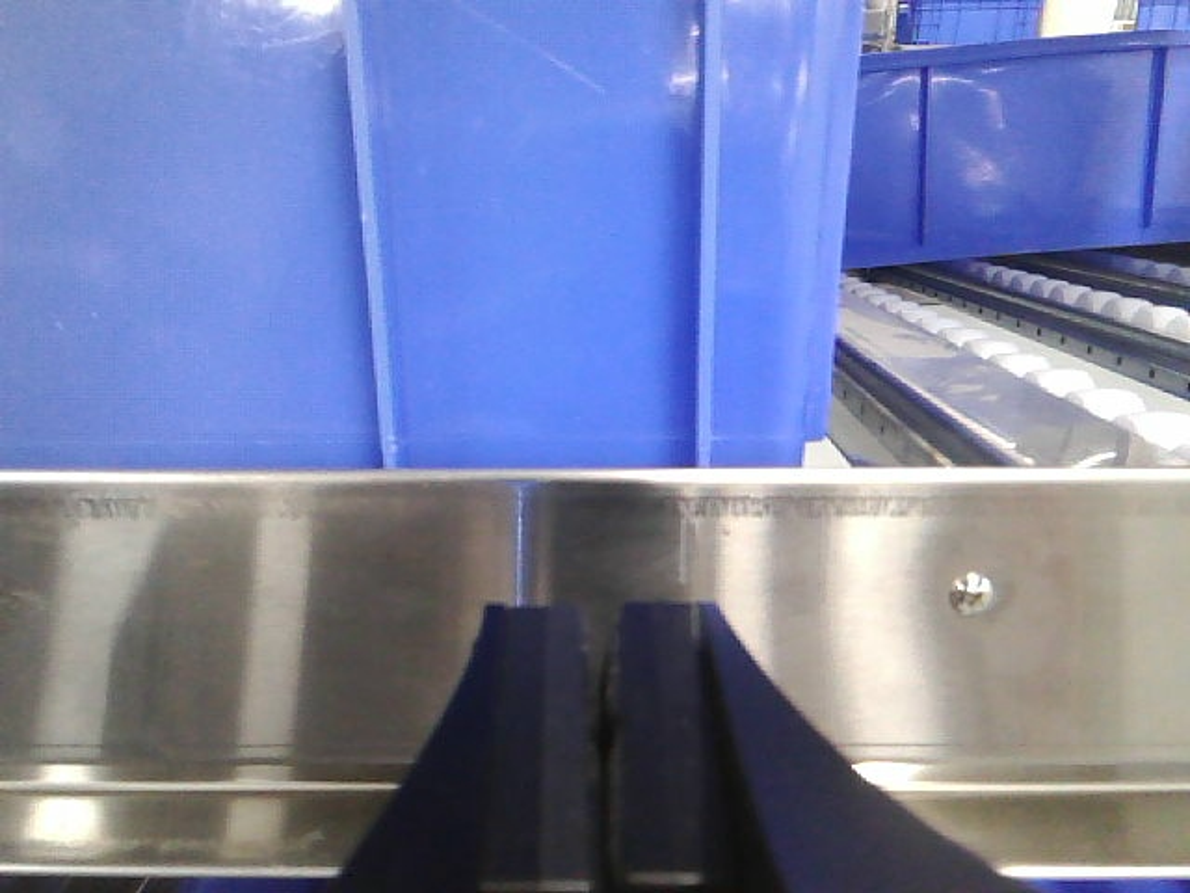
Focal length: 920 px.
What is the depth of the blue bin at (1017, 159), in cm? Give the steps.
Physical size ≈ 16.4 cm
Edge pixels: (1008, 44), (1025, 252)
Apparent size = √((1025 − 1008)² + (252 − 44)²) = 209 px
Distance from the camera = focal length × physical size ÷ apparent size = 920 × 16.4 ÷ 209 = 72.2 cm
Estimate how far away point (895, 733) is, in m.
0.209
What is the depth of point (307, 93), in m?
0.198
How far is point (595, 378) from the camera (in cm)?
21.9
